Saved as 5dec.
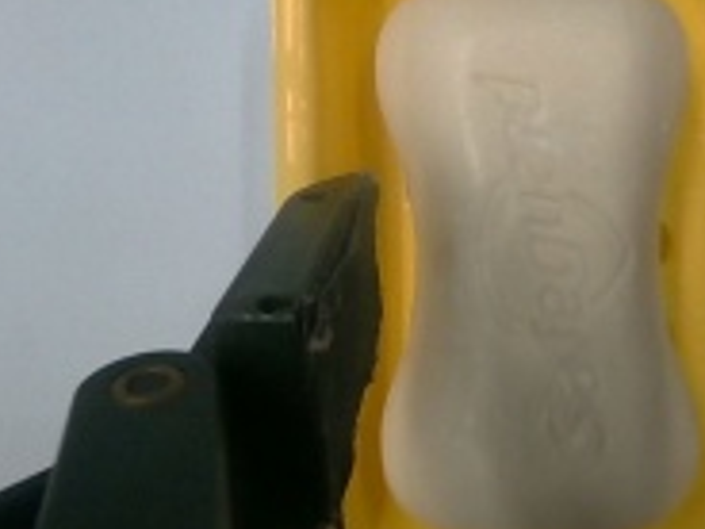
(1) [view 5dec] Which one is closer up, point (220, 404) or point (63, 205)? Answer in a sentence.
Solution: From the camera's viewpoint, the closer of point (220, 404) and point (63, 205) is point (220, 404).
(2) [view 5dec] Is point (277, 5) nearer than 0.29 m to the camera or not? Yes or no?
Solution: Yes
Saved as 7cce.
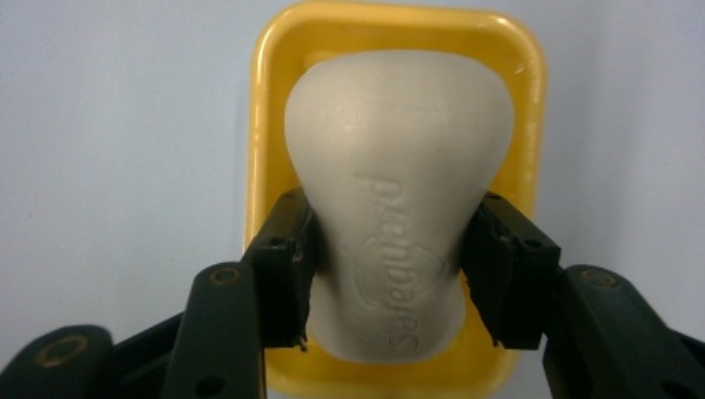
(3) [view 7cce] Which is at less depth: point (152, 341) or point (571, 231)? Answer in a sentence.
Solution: Point (152, 341) and point (571, 231) differ in depth, and the closer of them is point (152, 341).
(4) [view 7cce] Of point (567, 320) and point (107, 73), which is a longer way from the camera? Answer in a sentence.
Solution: Given point (567, 320) and point (107, 73), the farther one from the lens is point (107, 73).
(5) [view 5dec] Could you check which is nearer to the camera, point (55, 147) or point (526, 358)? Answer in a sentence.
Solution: Out of point (55, 147) and point (526, 358), closest to the camera is point (526, 358).
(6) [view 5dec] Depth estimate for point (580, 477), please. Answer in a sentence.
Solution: Measured from the camera, point (580, 477) is 0.124 m away.
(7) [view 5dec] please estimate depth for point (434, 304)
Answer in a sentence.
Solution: Point (434, 304) has a depth from the camera of 0.129 m.
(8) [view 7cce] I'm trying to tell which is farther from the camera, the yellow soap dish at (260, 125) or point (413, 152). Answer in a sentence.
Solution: In terms of distance to the camera, between the yellow soap dish at (260, 125) and point (413, 152) the larger belongs to the yellow soap dish at (260, 125).
